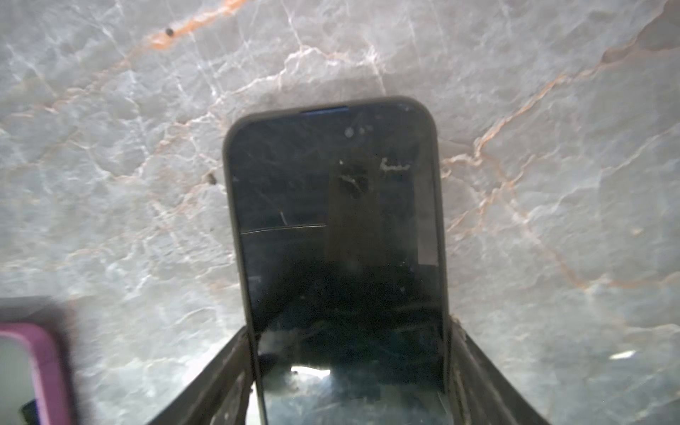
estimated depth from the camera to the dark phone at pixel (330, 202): 8 cm
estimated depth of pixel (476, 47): 9 cm
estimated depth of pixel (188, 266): 10 cm
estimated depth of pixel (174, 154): 10 cm
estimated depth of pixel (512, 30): 9 cm
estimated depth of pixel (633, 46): 9 cm
